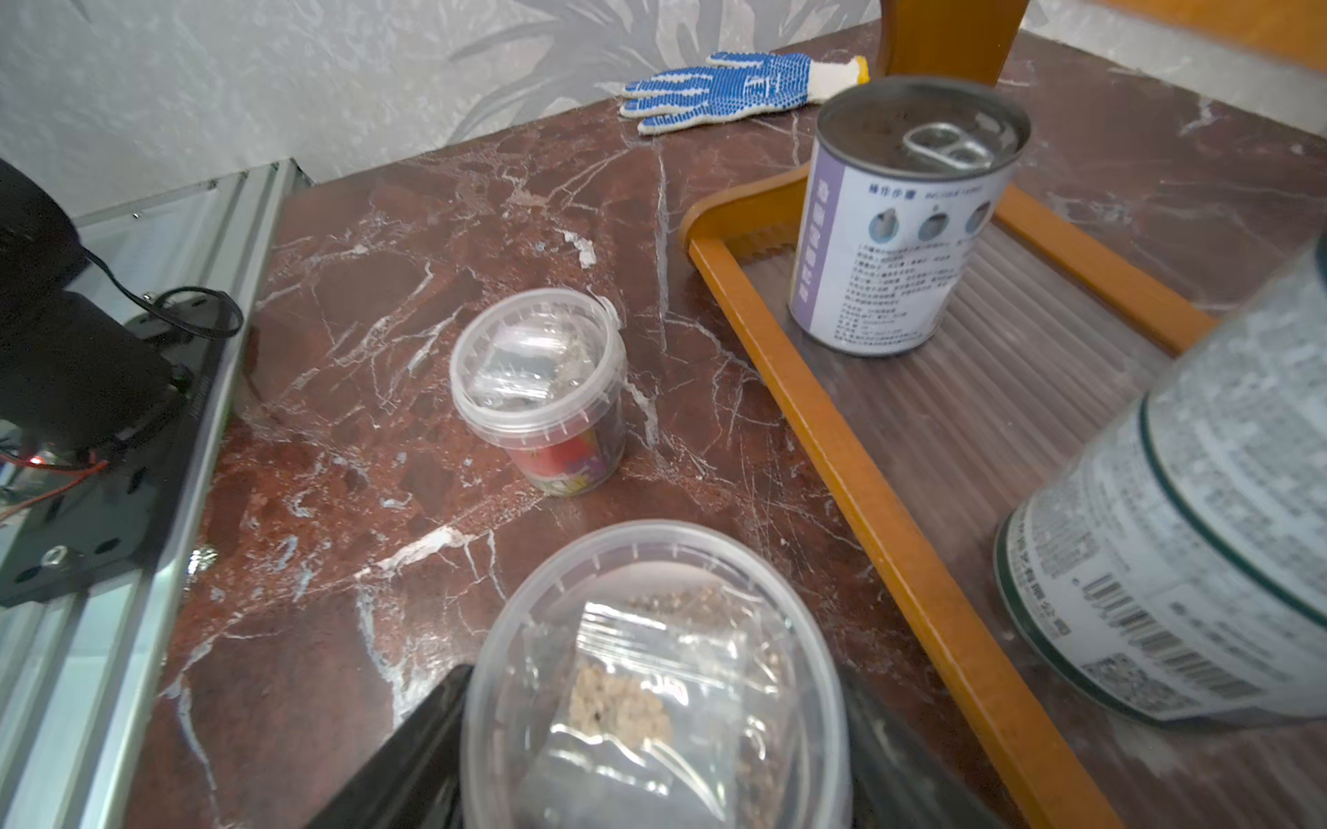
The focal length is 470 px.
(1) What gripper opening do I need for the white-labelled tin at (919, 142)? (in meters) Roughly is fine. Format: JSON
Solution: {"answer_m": 0.07}
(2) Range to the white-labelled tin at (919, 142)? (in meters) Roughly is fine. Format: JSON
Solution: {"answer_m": 0.17}
